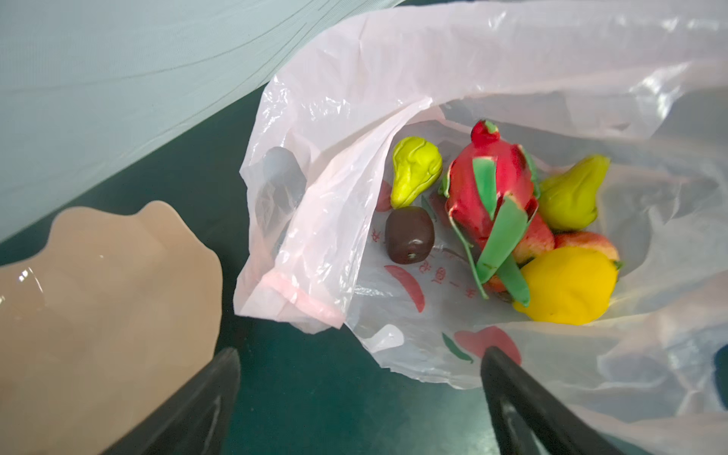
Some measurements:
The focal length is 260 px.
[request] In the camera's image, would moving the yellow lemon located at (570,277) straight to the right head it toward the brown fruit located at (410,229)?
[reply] no
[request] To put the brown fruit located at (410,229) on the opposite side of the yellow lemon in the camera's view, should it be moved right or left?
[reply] right
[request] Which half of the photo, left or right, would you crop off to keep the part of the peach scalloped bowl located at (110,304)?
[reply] right
